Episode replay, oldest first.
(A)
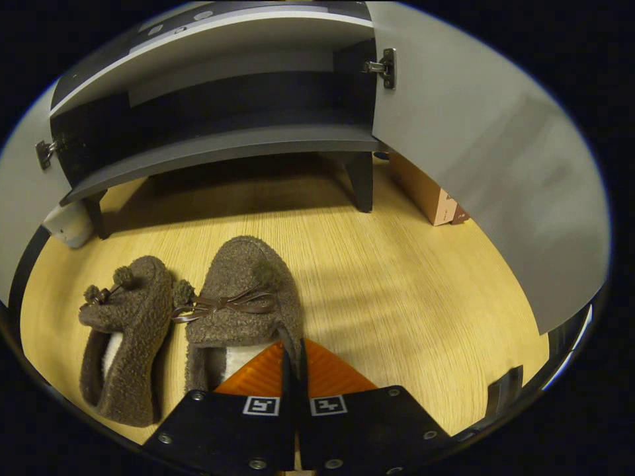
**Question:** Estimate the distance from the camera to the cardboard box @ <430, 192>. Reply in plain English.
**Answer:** 29.6 cm from the camera.

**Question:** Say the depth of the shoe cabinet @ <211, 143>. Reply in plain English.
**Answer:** About 21.1 cm.

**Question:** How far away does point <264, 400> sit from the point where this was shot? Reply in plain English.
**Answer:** 6.0 cm, roughly.

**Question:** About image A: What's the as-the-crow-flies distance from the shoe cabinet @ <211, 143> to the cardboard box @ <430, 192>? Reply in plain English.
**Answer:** roughly 32.3 cm

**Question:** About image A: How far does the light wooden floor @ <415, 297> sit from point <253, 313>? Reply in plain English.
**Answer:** My estimate is 18.6 cm.

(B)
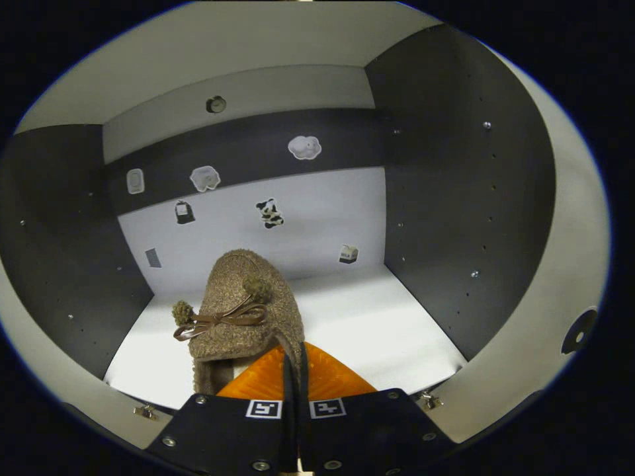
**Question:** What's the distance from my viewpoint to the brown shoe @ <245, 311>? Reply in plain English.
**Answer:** Somewhere near 13.4 cm.

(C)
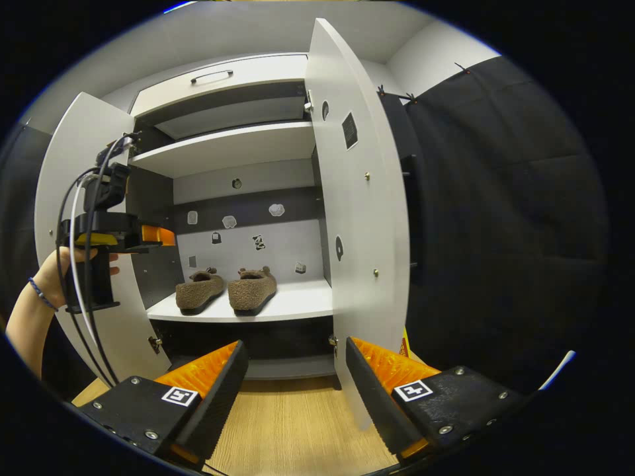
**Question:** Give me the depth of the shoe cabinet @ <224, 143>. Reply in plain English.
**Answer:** It's roughly 44.4 cm from the lens.

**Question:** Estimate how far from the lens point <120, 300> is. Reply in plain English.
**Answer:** Roughly 28.6 cm from the viewpoint.

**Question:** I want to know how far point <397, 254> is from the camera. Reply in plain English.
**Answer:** About 15.9 cm from the camera.

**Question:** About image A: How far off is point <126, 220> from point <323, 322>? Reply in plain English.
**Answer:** I get 42.8 cm.

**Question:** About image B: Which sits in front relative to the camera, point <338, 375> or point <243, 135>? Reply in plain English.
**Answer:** Going with point <338, 375>.

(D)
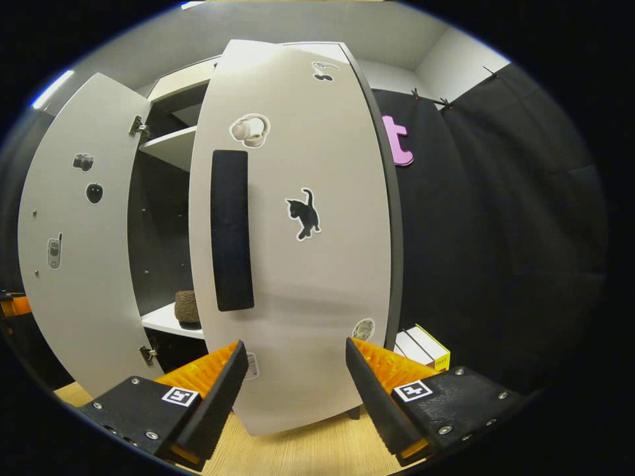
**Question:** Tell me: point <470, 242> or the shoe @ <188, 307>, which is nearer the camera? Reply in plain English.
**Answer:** The shoe @ <188, 307>, I think.

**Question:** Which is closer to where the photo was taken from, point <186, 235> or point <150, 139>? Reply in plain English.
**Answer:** Looks like point <150, 139>.

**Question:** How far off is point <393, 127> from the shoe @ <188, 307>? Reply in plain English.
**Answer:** approx 107.2 cm

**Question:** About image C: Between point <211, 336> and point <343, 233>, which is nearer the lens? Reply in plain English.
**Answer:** It looks like point <343, 233> is nearer.

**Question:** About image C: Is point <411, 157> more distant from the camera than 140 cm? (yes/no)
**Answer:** No.

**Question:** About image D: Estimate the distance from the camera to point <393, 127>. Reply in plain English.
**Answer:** Somewhere near 81.8 cm.

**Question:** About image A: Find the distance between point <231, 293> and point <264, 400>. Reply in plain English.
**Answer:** Around 9.9 cm.

